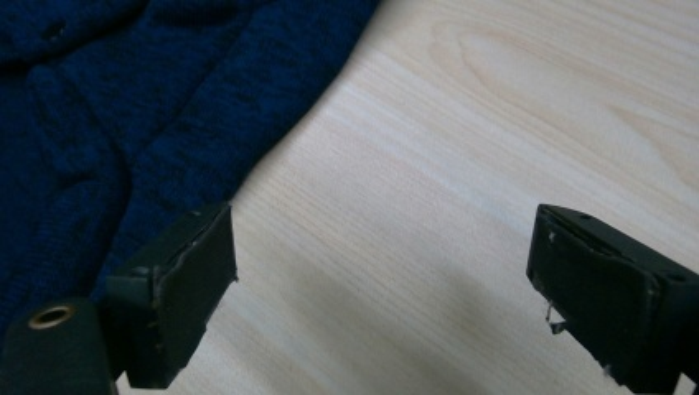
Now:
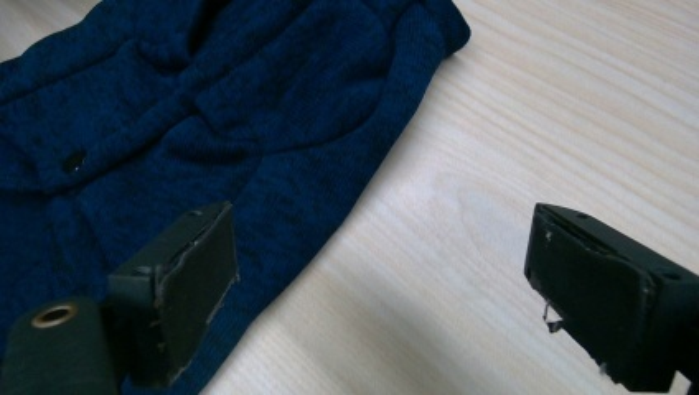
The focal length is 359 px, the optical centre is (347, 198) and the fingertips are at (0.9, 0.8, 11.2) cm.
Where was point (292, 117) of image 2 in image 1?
out of view
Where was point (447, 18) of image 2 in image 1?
out of view
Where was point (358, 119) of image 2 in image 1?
out of view
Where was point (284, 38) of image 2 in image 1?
out of view
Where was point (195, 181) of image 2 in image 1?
[184, 42]
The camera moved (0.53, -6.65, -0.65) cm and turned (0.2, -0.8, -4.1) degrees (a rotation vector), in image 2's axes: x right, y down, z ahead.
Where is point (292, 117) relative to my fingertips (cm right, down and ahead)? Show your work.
Match in image 1: out of view, so can't triangulate
Estimated depth ≈ 16.6 cm
Right of the camera = (x - centre x) · depth / focal length = (292 - 347) · 16.6 / 359 = -2.5 cm
Down from the camera = (y - centre y) · depth / focal length = (117 - 198) · 16.6 / 359 = -3.7 cm
From the fingertips = (right, down, depth) - fingertips = (-2.5, -3.7, 16.6) - (0.9, 0.8, 11.2) = (-3.4, -4.5, 5.4) cm
Between the fingers? no
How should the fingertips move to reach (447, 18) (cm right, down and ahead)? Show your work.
Match in image 1: out of view, so can't triangulate
Estimated depth ≈ 17.7 cm
Right of the camera = (x - centre x) · depth / focal length = (447 - 347) · 17.7 / 359 = 4.9 cm
Down from the camera = (y - centre y) · depth / focal length = (18 - 198) · 17.7 / 359 = -8.9 cm
From the fingertips = (right, down, depth) - fingertips = (4.9, -8.9, 17.7) - (0.9, 0.8, 11.2) = (4.0, -9.7, 6.5) cm
Between the fingers? no
